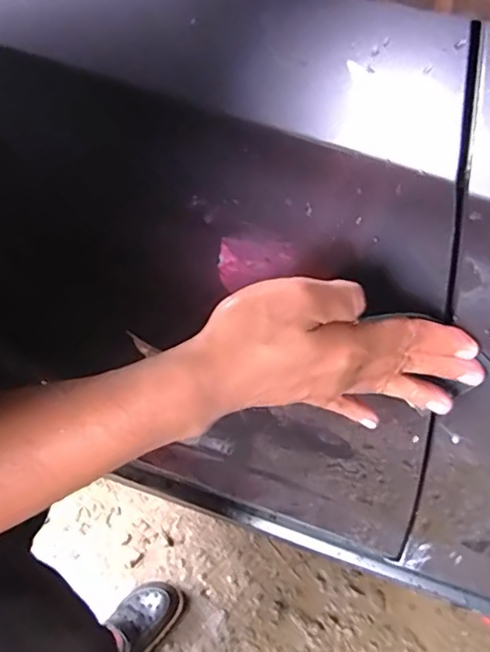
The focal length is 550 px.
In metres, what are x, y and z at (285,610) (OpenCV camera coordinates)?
(0.075, 0.528, 0.974)

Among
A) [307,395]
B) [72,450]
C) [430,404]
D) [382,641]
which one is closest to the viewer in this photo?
[72,450]

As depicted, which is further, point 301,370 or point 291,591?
point 291,591

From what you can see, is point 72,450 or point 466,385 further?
point 466,385

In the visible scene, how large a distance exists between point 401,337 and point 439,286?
4.2 centimetres

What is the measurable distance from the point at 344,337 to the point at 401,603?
0.86 m

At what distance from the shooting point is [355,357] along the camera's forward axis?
30.0 centimetres

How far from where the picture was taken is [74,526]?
3.731 ft

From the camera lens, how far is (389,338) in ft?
1.02

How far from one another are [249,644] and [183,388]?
0.86m

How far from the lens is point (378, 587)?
97.9cm

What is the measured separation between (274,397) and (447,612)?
2.836 feet

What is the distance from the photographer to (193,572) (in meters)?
1.04

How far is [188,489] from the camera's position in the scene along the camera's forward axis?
0.82 metres

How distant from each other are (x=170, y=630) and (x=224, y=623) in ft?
0.33

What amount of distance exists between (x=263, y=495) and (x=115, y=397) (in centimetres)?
42.9

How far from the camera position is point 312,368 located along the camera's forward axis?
29.4 centimetres

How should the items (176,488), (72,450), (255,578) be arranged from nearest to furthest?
(72,450) < (176,488) < (255,578)

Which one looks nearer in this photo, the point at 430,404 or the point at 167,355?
the point at 167,355

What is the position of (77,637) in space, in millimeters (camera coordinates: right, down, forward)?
(-163, 305, 513)

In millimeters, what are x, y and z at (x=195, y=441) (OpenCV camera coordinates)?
(-55, 131, 605)

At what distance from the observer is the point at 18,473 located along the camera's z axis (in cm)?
26.8

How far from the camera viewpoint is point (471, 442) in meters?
0.40
